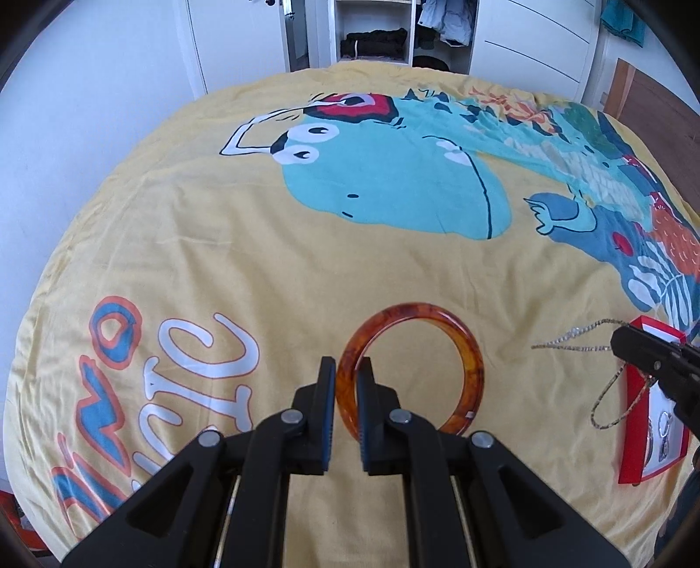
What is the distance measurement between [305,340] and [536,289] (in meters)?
0.246

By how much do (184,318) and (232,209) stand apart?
5.90 inches

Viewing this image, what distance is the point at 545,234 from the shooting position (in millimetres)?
277

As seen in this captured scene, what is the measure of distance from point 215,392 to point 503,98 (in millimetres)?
1024

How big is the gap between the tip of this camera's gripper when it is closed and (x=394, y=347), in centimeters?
9.8

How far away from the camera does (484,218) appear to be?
0.952 feet

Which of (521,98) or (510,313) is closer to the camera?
(510,313)

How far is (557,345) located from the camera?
0.209 m

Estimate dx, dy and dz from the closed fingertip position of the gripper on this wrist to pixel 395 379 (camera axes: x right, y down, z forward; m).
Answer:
(0.040, 0.034, 0.077)

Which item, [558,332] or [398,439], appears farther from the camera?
[558,332]

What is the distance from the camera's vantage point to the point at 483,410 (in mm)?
187

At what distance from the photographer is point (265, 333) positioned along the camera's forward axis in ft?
0.735

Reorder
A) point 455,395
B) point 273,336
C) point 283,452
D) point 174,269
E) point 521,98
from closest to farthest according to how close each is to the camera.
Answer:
point 283,452 < point 455,395 < point 273,336 < point 174,269 < point 521,98

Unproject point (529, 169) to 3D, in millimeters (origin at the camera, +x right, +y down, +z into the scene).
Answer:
(319, -219, 352)

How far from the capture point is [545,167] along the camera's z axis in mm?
354

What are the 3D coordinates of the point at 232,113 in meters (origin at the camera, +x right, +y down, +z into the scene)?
(-0.281, -0.445, 0.507)

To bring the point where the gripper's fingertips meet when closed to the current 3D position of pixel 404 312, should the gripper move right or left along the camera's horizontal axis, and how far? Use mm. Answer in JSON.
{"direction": "right", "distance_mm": 26}

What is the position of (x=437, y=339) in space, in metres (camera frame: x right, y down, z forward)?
(0.078, 0.039, 0.220)

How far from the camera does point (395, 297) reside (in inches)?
9.43

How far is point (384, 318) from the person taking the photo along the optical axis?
0.391ft

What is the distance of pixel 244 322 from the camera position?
226mm

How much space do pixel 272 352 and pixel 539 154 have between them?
1.995ft

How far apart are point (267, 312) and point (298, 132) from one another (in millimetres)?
349

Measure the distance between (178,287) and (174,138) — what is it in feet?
1.604

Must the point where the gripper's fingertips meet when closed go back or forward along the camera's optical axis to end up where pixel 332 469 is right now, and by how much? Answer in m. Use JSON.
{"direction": "forward", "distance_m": 0.039}

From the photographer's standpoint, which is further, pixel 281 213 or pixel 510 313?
pixel 281 213

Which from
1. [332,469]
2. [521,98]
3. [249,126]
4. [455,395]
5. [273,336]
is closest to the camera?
[332,469]
